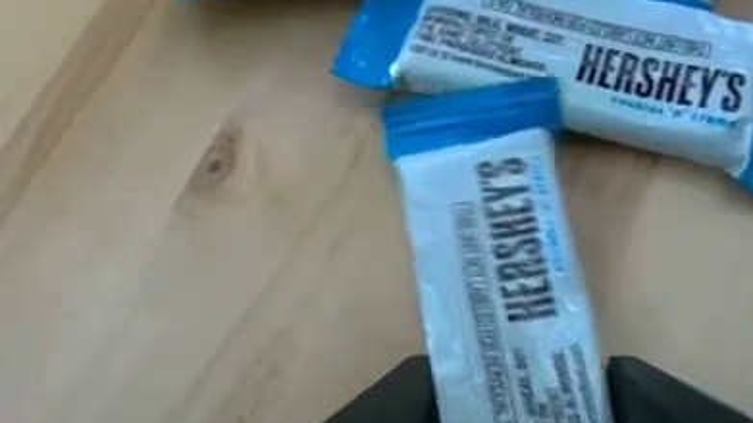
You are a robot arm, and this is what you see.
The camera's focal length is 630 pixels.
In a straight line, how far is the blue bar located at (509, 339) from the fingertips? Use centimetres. 1.8
